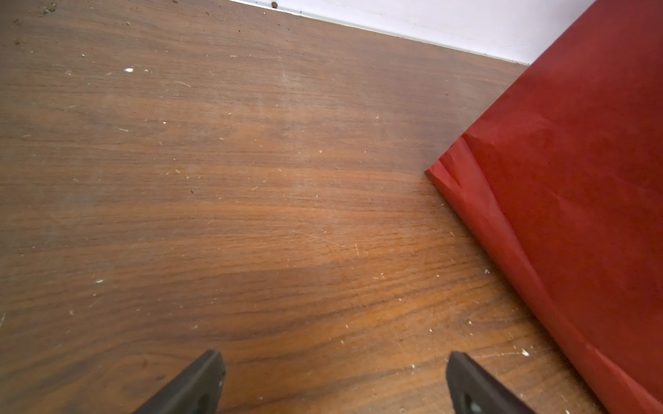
For this photo, is the surface at [409, 135] or the surface at [476, 267] closer to the camera? the surface at [476, 267]
Looking at this photo, what's the depth of the surface at [60, 378]? Round it. 0.11m
Guess how far the surface at [111, 274] is from the lens. Round it. 0.14m
